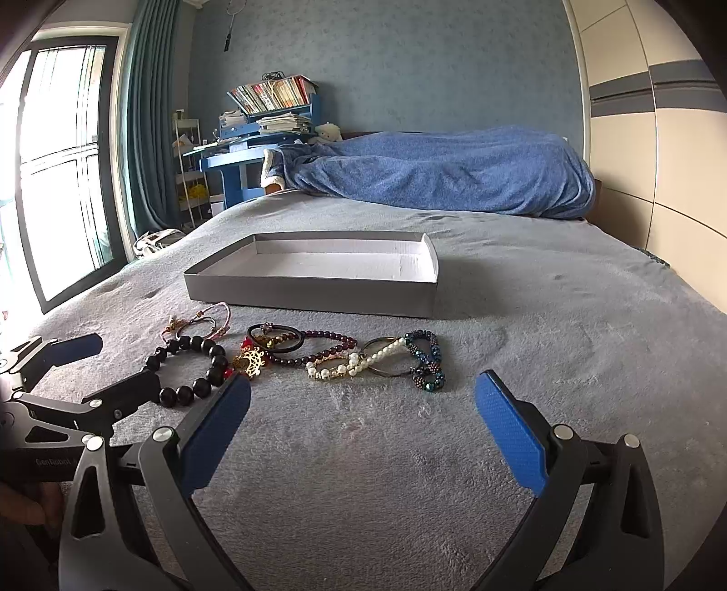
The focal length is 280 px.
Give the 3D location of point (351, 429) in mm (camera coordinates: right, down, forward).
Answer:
(-5, 77, 152)

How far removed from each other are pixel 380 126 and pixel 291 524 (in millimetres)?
1933

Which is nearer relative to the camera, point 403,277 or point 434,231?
point 403,277

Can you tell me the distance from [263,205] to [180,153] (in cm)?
159.1

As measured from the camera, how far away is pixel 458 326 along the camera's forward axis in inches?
9.92

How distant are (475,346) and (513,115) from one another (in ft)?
6.228

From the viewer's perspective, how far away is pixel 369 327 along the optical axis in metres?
0.255

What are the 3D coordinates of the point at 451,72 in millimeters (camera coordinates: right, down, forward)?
(591, -1458, 1305)

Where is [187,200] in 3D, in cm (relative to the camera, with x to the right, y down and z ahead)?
(-137.6, -77.4, 182.9)

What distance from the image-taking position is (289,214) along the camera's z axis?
77.5 centimetres

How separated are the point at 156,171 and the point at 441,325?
2.194 m

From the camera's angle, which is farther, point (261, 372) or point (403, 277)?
point (403, 277)

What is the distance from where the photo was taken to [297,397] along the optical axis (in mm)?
176

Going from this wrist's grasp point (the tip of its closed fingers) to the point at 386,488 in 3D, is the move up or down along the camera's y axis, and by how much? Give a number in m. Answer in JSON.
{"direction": "down", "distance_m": 0.057}

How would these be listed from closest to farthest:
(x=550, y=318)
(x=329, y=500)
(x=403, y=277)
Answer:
(x=329, y=500)
(x=550, y=318)
(x=403, y=277)

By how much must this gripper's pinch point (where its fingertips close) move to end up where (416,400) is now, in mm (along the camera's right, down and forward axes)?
(36, 31, 43)

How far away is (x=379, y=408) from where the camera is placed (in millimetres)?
167

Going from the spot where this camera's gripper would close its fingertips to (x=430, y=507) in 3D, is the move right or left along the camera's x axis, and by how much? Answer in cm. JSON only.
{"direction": "right", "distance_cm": 3.2}

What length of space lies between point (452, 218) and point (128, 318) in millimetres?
739

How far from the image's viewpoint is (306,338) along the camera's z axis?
24.0 cm

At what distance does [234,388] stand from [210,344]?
148mm

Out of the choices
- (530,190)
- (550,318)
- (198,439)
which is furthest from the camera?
(530,190)

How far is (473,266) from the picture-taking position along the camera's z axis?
1.284 feet

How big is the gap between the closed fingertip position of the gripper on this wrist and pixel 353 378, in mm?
68

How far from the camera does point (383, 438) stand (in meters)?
0.144

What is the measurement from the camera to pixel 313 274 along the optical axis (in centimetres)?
36.6

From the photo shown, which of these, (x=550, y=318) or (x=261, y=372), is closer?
(x=261, y=372)
